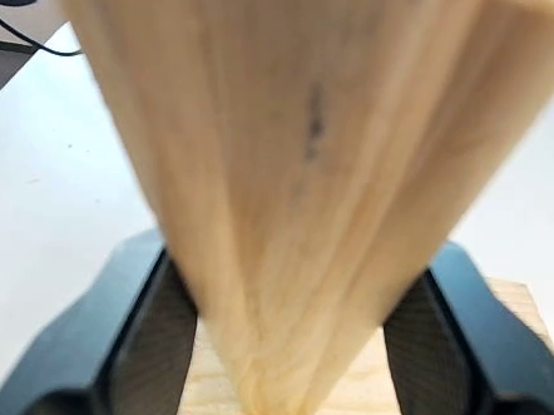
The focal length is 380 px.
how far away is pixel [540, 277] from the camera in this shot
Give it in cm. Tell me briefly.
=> The camera is 33.7 centimeters from pixel [540, 277].
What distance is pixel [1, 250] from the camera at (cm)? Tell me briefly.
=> Depth: 25.5 centimeters.
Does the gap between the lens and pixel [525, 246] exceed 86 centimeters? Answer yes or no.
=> No
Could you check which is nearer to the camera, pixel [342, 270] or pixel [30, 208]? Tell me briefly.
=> Pixel [342, 270].
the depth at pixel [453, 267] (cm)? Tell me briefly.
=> Depth: 6.7 centimeters.
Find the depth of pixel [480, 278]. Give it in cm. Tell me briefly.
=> The depth is 6.5 centimeters.
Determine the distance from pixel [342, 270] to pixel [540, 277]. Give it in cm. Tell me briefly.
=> roughly 35.6 centimeters
